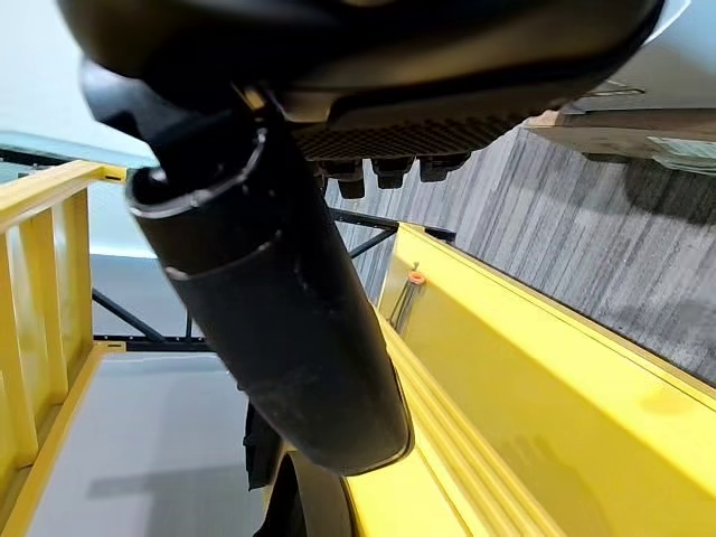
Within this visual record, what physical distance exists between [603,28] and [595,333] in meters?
0.561

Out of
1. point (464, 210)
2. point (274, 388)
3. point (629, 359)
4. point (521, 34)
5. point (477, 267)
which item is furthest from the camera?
point (464, 210)

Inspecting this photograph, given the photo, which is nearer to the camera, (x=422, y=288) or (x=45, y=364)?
(x=45, y=364)

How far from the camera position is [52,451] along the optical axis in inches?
16.69

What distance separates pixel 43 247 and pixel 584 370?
2.513 feet

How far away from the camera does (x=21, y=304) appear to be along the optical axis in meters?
0.401

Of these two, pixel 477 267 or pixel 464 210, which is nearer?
pixel 477 267

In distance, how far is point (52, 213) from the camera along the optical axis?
45.3cm

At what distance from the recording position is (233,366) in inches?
2.46

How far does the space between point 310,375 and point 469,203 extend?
1103mm

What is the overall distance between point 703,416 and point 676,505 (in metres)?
0.107

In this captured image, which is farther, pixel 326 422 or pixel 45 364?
pixel 45 364

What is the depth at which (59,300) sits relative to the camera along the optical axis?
0.464m

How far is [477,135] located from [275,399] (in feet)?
0.213

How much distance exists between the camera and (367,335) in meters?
0.067

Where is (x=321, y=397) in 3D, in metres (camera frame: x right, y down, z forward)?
(-0.007, 0.024, 0.067)

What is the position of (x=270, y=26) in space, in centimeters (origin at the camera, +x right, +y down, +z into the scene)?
(-1.0, -3.0, 4.0)

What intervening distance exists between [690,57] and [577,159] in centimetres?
55.5

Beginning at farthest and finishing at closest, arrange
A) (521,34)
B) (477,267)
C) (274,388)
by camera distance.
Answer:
(477,267)
(274,388)
(521,34)

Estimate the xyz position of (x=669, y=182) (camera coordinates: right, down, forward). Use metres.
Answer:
(0.556, -0.169, 0.595)

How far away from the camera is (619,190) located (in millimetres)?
672

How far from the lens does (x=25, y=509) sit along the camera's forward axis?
362 mm

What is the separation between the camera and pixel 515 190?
91.2 centimetres
